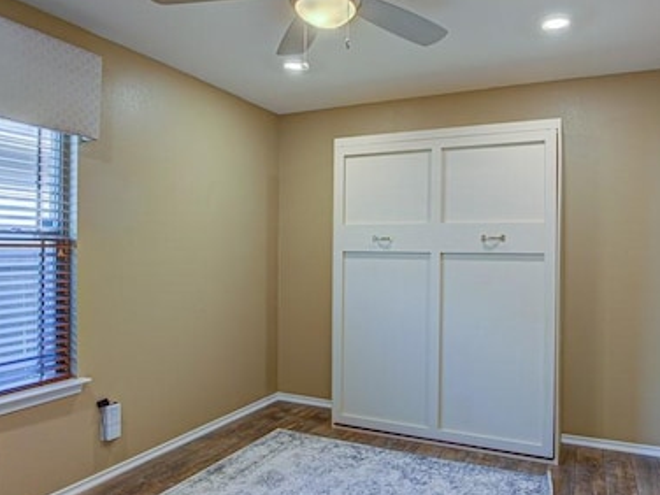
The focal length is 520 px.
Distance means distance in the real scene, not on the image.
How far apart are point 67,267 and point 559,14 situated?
9.19 feet

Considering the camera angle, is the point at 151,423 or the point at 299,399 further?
the point at 299,399

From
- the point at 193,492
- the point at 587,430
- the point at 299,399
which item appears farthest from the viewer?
the point at 299,399

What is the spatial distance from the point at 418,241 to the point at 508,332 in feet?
2.71

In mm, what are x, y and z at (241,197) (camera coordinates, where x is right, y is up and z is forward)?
(-682, 385, 4072)

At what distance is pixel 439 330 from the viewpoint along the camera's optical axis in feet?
11.3

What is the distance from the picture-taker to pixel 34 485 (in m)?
2.57

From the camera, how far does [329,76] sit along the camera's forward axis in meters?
3.50

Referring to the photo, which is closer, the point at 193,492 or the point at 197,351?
the point at 193,492

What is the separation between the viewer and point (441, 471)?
3005 mm

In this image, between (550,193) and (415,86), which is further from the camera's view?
(415,86)

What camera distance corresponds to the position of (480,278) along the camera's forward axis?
3344 millimetres

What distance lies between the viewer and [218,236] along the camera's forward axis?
3838mm

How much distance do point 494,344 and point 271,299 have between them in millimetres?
1940

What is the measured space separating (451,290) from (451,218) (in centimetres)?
48

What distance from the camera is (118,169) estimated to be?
3011 mm

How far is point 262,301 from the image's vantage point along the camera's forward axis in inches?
171

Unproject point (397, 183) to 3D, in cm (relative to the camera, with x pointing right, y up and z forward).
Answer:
(47, 44, 362)

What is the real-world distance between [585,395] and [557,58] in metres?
2.17

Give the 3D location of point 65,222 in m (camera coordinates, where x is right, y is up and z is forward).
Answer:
(-1.38, 0.13, 2.78)

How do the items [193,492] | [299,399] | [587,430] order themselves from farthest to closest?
[299,399]
[587,430]
[193,492]

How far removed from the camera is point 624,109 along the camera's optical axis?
3.32m

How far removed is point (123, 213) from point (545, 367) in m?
2.67
